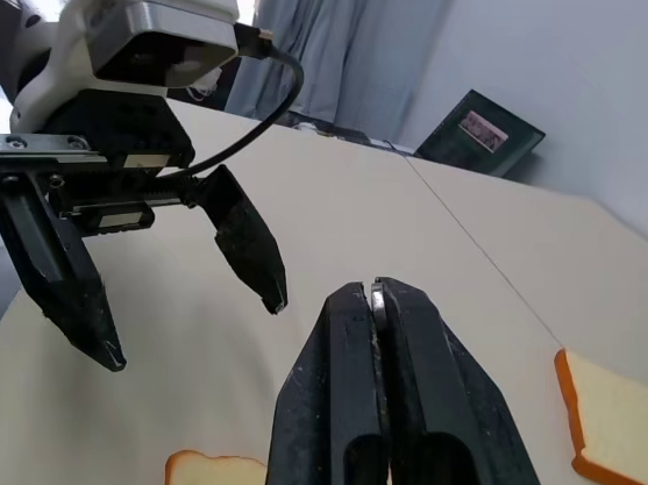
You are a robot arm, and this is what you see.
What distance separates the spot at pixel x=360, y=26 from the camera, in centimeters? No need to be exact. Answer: 108cm
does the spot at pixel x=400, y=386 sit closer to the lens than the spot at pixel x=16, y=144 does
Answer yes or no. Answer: yes
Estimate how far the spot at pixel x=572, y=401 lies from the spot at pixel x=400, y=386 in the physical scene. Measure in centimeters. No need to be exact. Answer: 29cm
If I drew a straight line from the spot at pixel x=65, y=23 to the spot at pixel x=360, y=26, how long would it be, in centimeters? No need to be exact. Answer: 103cm
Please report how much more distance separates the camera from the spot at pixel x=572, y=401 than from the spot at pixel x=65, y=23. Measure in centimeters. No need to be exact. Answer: 14cm
